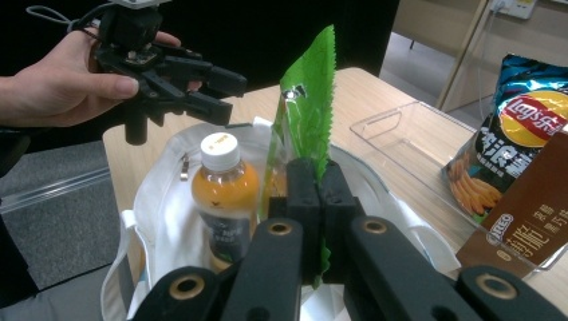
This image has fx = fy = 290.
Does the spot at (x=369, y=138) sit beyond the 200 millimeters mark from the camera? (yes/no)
Yes
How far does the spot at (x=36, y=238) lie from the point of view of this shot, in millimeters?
1100 millimeters
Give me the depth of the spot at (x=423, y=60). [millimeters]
2336 millimeters
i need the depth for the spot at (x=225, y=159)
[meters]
0.227 meters
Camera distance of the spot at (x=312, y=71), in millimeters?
108 millimeters
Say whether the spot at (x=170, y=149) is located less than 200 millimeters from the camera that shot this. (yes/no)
No
